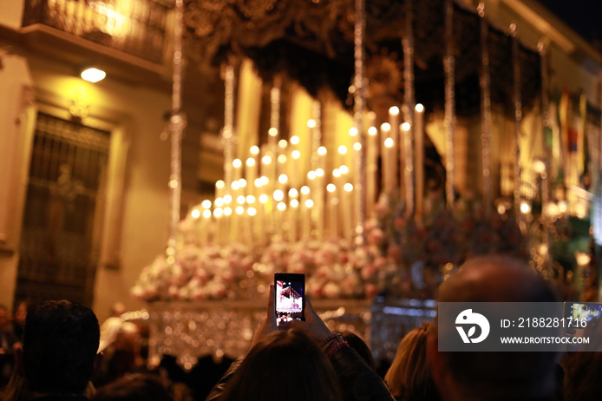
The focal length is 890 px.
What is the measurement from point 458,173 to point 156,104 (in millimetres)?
5406

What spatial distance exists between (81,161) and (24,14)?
2197 mm

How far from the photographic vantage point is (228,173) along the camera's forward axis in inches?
331

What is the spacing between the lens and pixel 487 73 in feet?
31.0

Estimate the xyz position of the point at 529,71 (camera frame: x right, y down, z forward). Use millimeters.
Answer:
(2616, -1474, 10186)

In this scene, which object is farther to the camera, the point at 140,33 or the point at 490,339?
the point at 140,33

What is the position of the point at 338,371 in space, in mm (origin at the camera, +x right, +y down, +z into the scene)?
(98, 444, 2319)

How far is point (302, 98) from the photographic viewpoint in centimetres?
1153

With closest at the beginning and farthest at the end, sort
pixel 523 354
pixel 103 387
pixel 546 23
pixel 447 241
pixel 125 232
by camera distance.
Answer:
pixel 523 354, pixel 103 387, pixel 447 241, pixel 125 232, pixel 546 23

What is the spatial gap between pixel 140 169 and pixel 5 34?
98.3 inches

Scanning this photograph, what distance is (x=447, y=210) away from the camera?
732cm

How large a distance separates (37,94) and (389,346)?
4938 millimetres

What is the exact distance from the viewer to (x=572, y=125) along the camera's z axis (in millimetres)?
17217

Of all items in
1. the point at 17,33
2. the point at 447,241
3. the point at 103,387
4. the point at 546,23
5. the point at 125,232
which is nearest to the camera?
the point at 103,387

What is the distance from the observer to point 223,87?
12.9m

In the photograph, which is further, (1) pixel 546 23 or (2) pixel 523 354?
(1) pixel 546 23

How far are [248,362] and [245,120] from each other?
9332mm

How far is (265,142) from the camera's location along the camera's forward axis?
11.0 m

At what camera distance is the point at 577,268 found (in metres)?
17.7

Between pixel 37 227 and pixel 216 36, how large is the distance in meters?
2.94

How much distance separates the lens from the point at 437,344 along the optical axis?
156cm

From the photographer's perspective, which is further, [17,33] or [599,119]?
[599,119]

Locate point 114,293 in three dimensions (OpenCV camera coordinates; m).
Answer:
(-2.12, 1.06, 10.13)
